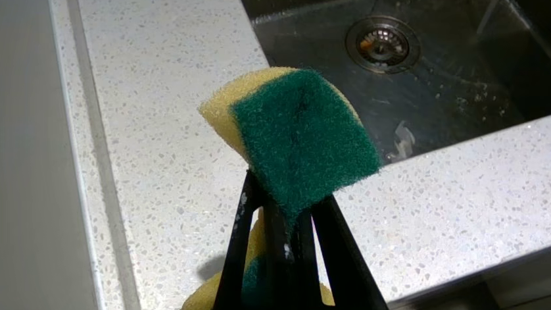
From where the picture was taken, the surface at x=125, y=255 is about 24.0 centimetres away.
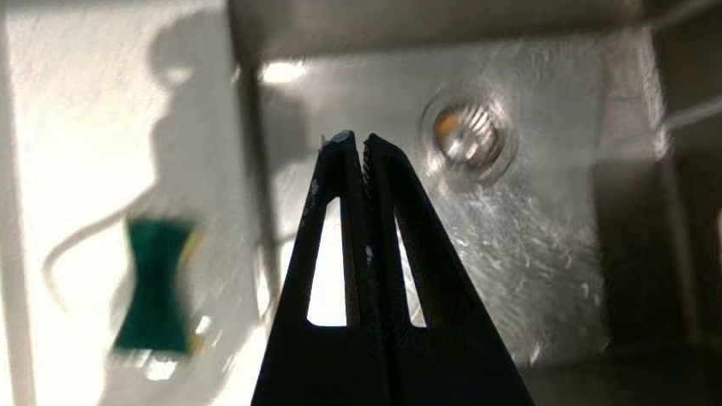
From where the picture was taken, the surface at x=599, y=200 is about 62.0 centimetres away.
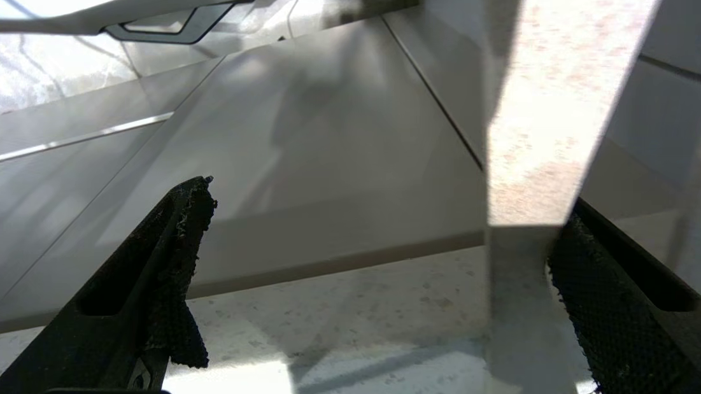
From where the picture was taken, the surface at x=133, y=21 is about 67.5 centimetres away.
